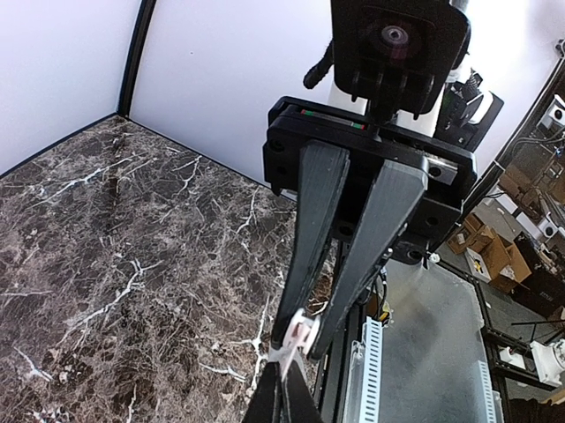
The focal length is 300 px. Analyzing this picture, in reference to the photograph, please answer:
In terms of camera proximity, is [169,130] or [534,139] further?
[169,130]

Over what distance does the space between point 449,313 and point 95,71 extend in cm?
111.8

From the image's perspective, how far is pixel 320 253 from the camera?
0.110 meters

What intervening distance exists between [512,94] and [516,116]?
5.8 centimetres

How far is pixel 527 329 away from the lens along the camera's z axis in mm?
2244

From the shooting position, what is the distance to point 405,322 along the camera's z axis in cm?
60.5

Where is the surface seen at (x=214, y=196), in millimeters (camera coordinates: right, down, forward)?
(-137, -38, 670)

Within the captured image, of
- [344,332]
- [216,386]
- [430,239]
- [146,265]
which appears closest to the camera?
[430,239]

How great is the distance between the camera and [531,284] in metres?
2.457

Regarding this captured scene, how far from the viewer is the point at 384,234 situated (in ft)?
0.349

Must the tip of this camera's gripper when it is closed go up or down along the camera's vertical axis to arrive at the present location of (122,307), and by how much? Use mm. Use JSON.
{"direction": "down", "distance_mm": 85}

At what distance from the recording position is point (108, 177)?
57.2cm

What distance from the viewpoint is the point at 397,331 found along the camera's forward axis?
572mm

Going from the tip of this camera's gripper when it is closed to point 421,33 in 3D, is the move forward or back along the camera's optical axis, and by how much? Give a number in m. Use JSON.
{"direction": "back", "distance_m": 0.030}

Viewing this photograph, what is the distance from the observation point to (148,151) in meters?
0.694

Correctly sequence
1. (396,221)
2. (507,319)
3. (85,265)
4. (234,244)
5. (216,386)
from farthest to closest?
(507,319) → (234,244) → (85,265) → (216,386) → (396,221)

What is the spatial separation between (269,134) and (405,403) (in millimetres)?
548

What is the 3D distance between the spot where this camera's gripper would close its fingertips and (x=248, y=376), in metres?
0.357

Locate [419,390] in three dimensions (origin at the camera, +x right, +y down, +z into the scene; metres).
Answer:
(0.281, 0.346, 0.472)

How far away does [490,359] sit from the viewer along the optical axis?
1.967 ft

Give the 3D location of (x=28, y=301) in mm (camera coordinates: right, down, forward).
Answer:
(-355, 128, 322)

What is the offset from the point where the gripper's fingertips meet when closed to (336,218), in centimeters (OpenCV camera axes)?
(2.9, -5.1, 6.1)

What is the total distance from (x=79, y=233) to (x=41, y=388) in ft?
0.890

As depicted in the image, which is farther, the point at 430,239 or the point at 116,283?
the point at 116,283

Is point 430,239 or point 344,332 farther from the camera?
point 344,332

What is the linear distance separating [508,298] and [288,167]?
363.3cm

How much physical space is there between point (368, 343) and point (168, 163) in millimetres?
591
